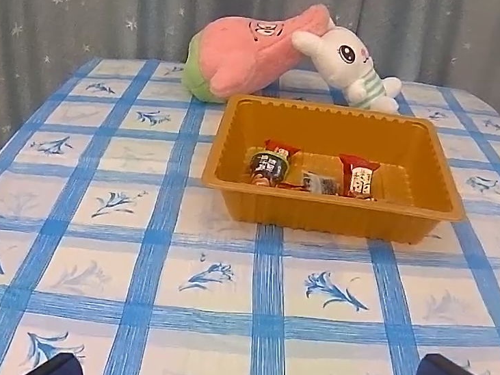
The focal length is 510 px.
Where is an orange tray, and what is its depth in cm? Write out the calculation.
Location: (414, 188)
Endpoints: (209, 152), (455, 186)
Size in the image = √((455 − 209)² + (186 − 152)²) = 248 px
Actual size ≈ 27.7 cm
Distance = focal length × actual size / size in the image = 510 × 27.7 / 248 = 57.0 cm
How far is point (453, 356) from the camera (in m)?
0.430
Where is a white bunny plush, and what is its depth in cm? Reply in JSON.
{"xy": [341, 58], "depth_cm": 72.2}
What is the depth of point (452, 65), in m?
1.013
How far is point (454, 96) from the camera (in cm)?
94.5
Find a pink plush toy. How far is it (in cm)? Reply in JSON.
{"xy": [235, 55], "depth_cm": 73.5}
